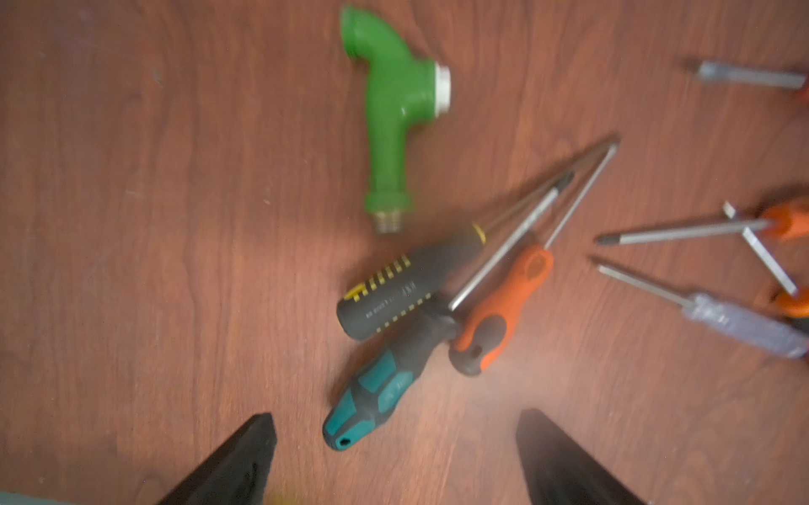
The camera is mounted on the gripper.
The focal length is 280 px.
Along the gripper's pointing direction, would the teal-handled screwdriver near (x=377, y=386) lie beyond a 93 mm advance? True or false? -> false
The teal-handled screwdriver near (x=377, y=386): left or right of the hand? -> left
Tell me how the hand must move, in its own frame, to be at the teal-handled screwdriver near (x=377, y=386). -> left by 13 mm, down by 48 mm, forward by 52 mm
